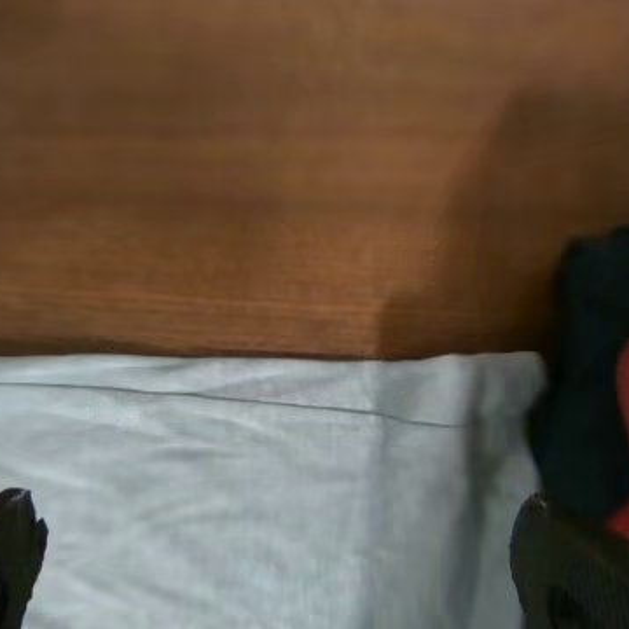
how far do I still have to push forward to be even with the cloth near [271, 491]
Approximately 76mm.
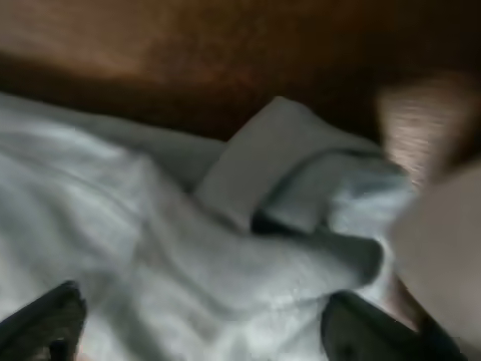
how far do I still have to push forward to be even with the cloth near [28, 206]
Approximately 38mm.
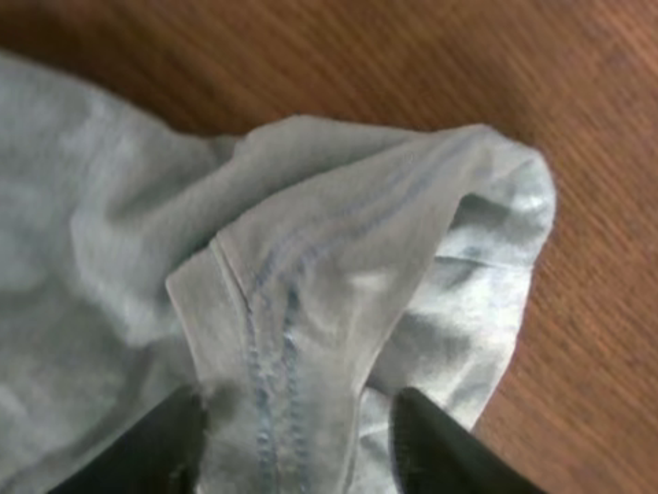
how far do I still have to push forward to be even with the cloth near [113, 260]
Approximately 21mm.
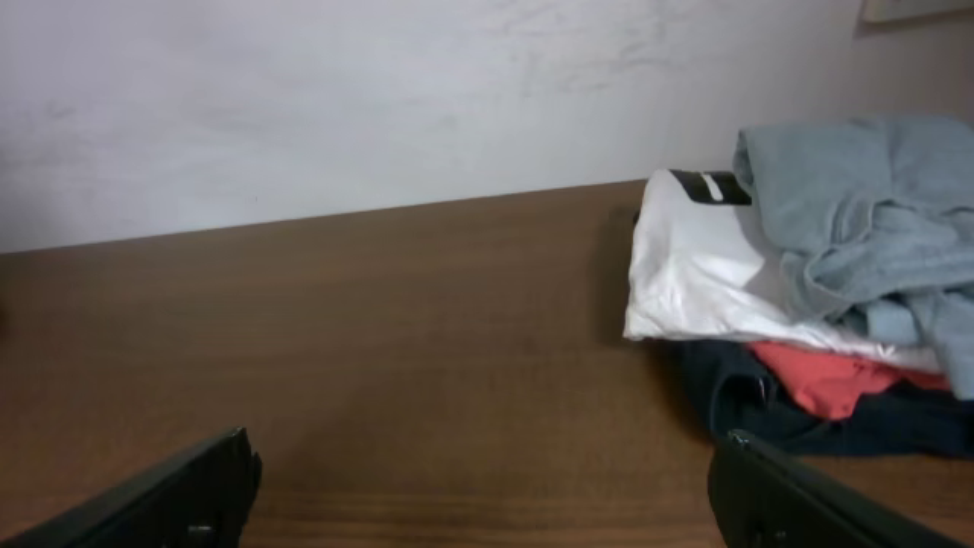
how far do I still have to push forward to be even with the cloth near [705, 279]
Approximately 206mm.
